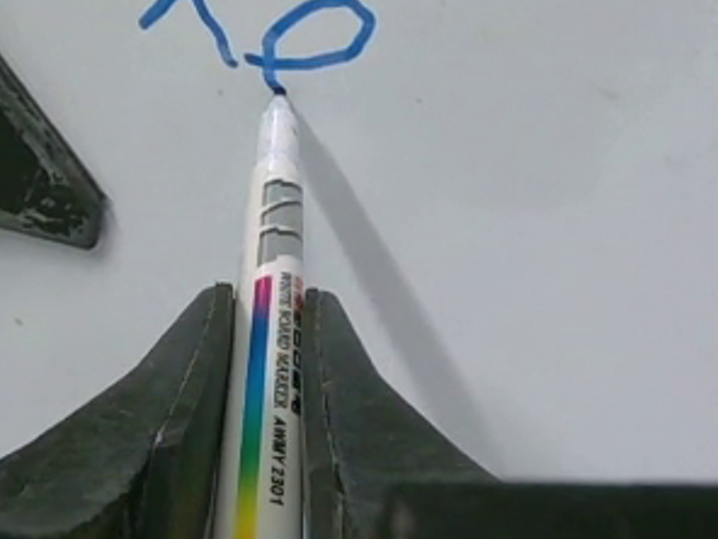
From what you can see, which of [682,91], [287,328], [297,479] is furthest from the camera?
[682,91]

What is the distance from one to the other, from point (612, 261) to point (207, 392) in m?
0.110

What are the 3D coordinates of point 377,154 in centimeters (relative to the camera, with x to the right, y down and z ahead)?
(0.4, -2.4, 19.7)

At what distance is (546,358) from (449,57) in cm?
6.7

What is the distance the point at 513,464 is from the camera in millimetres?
218

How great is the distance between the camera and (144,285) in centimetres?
22.3

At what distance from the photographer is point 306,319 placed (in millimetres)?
135

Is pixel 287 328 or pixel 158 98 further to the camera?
pixel 158 98

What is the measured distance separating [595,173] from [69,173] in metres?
0.112

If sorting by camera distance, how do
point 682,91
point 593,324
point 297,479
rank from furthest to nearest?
point 593,324
point 682,91
point 297,479

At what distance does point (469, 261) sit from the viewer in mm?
202

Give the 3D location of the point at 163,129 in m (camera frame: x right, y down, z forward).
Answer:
(-0.043, -0.030, 0.205)

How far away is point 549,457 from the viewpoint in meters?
0.215

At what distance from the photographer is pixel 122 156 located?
0.687ft

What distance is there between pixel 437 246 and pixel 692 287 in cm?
5.1

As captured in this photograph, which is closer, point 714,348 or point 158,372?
point 158,372

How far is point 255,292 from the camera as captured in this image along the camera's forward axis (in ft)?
0.453

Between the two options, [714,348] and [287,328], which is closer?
[287,328]

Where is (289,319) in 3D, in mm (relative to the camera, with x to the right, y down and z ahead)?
(-10, 7, 133)

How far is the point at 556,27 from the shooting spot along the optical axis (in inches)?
7.00

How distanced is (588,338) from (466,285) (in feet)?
0.089

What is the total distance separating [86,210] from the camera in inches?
8.23

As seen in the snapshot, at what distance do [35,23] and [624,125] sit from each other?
0.124m
